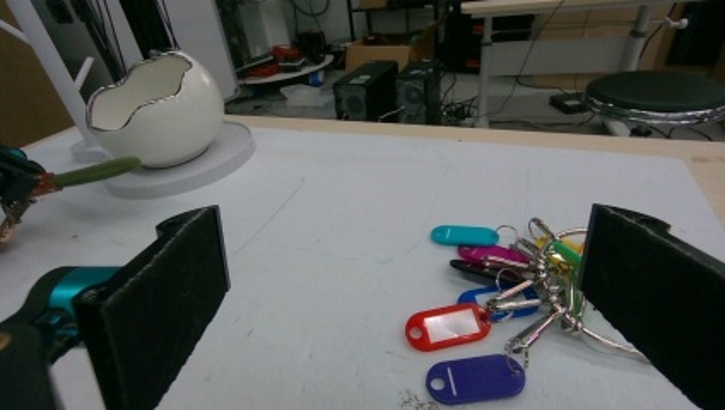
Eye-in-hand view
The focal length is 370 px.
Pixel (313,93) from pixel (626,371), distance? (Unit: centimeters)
268.5 centimeters.
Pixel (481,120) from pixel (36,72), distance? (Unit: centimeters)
197.1 centimeters.
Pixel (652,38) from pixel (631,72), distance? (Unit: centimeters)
102.0 centimeters.
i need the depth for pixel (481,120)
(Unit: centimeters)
178.9 centimeters.
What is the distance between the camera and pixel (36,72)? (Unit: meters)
1.558 meters.
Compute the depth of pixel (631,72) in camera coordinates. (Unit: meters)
1.060 meters.
